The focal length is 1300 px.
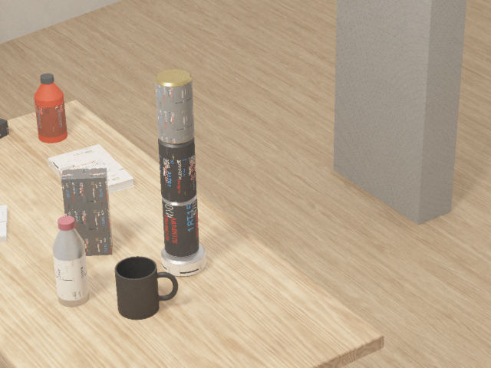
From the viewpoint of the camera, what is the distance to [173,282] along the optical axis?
7.656ft

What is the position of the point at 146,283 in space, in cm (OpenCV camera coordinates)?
(-17.5, 17.7, 230.4)

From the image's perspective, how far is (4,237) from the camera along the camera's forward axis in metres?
2.565

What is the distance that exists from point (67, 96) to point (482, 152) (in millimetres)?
1583

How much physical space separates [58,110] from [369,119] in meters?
1.506

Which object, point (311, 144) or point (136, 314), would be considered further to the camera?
point (311, 144)

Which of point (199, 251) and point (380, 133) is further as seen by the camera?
point (380, 133)

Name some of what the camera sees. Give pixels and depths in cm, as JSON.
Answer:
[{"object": "box", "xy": [89, 208], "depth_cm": 246.5}]

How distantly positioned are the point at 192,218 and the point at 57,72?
2856 millimetres

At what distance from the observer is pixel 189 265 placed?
2437mm

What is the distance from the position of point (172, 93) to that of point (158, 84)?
0.098 feet

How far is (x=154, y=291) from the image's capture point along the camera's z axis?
2328 mm

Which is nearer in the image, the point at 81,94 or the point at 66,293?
the point at 66,293

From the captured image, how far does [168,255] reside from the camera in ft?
8.049

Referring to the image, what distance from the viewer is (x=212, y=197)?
14.054 ft

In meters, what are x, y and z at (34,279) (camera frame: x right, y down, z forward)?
(-0.399, 0.181, 2.454)

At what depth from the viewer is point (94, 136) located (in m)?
2.951

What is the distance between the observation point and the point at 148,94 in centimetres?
495.6
